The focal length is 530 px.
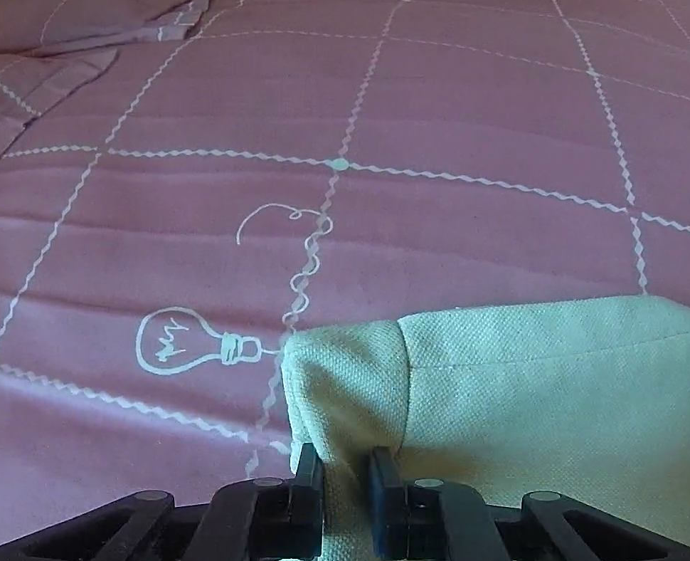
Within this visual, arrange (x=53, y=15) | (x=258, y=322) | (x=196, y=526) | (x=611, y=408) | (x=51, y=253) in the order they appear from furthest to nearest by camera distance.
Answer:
(x=53, y=15), (x=51, y=253), (x=258, y=322), (x=611, y=408), (x=196, y=526)

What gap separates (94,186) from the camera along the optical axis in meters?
0.276

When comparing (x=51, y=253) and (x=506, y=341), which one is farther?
(x=51, y=253)

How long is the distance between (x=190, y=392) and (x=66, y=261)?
109 millimetres

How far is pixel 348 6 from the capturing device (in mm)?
424

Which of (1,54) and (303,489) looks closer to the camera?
(303,489)

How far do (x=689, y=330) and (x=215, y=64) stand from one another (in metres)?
0.332

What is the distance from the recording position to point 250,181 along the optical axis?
26.5 cm

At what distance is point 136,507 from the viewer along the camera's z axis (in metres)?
0.083

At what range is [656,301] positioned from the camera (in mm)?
178

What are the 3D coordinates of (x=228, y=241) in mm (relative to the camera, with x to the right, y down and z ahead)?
(-53, -18, 242)

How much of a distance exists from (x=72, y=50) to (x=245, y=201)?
10.91 inches

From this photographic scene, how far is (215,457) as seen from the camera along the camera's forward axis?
0.181 m

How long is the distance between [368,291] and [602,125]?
0.185m

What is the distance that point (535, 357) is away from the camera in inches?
6.55

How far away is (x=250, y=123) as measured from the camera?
11.70 inches

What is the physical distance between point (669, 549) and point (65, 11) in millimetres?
571

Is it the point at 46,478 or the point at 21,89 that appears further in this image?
the point at 21,89

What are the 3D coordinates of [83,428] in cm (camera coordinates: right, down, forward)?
(-10.5, 5.7, 19.0)

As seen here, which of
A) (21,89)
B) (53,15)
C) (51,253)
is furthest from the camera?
(53,15)

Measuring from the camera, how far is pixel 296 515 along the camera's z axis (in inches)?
3.75

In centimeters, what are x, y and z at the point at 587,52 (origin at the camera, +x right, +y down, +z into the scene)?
(18.5, -18.0, 35.6)

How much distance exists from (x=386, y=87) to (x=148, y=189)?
153 mm
